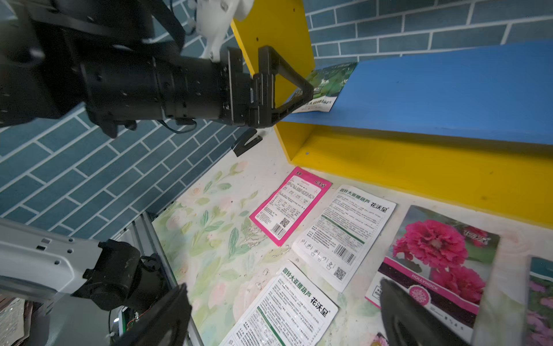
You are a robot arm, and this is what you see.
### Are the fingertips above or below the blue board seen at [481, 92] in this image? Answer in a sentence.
In the image, the fingertips are below the blue board seen at [481, 92].

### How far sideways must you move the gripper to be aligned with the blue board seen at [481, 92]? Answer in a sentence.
I'd say 26.9 cm right.

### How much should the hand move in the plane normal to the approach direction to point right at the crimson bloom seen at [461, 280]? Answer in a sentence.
It's 24.4 cm right and 14.2 cm down.

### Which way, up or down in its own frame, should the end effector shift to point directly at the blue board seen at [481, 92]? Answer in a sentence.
It's up.

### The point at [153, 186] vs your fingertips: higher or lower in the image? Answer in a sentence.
In the image, the point at [153, 186] appears higher than the fingertips.

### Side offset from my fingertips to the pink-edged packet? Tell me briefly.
Close to 0.2 cm right.

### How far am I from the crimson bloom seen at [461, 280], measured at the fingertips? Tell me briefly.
Around 30.5 cm, I'd say.

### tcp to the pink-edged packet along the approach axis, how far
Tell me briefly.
29.4 cm or so.

